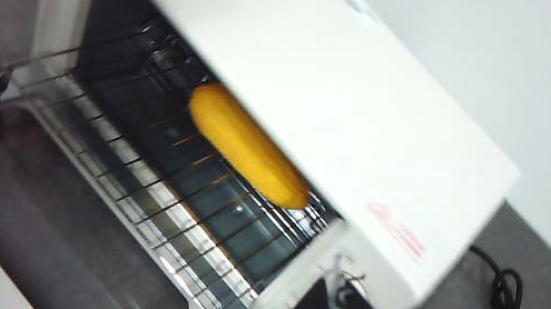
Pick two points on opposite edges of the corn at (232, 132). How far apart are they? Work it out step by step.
Actual size ≈ 13.3 cm
Opposite edges: (194, 88), (299, 209)
Size in the image = sqrt((299 - 194)^2 + (209 - 88)^2) = 160 px
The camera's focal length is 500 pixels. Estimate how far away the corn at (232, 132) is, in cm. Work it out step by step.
Distance = focal length * actual size / size in the image = 500 * 13.3 / 160 = 41.6 cm
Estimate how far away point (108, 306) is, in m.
0.403
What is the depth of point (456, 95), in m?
0.770
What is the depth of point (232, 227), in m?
0.483
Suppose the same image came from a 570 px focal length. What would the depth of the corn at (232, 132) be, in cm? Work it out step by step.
Distance = focal length * actual size / size in the image = 570 * 13.3 / 160 = 47.4 cm
